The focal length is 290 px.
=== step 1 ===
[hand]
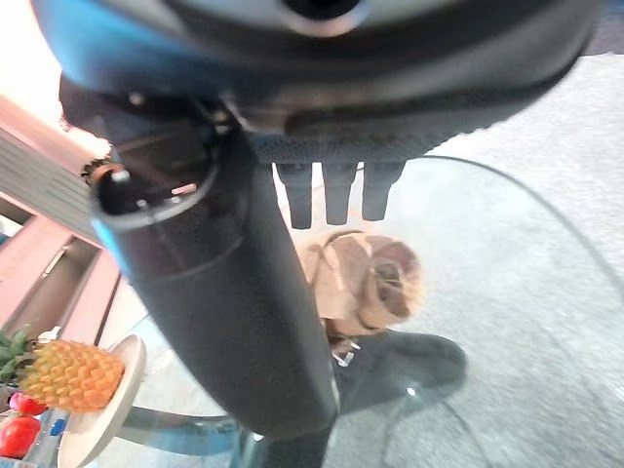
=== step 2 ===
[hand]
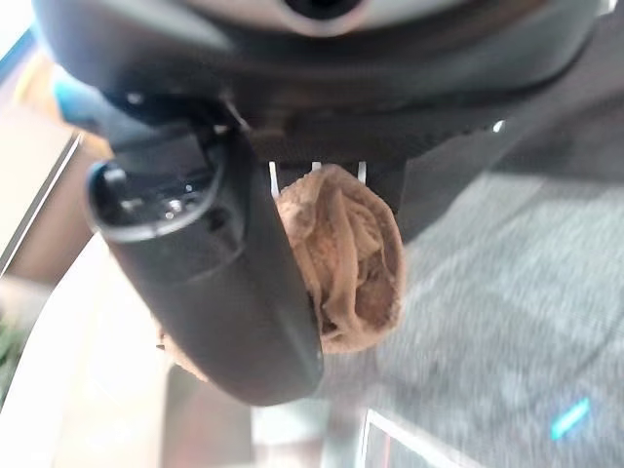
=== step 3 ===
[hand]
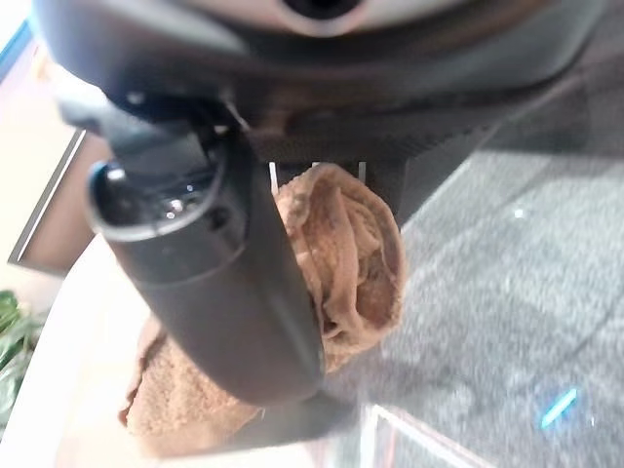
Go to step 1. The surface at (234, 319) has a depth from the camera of 0.07 m.
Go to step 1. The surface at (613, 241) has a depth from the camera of 0.46 m.
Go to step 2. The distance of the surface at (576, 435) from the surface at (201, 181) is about 0.18 m.
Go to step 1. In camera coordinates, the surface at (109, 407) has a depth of 0.42 m.
